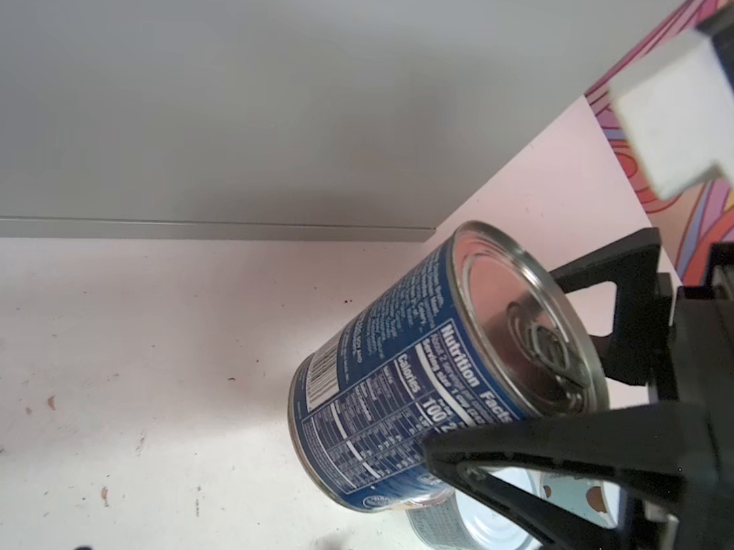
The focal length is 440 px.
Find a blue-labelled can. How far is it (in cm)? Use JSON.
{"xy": [469, 349], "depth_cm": 13.9}
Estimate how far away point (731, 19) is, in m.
0.096
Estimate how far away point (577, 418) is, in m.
0.127
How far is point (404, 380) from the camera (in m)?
0.159
